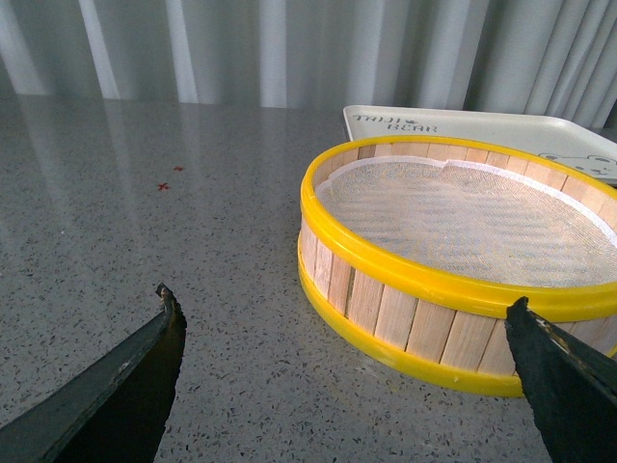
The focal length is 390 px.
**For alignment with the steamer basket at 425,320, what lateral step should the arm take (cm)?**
right by 4.9 centimeters

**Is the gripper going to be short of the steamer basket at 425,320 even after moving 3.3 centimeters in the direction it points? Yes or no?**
yes

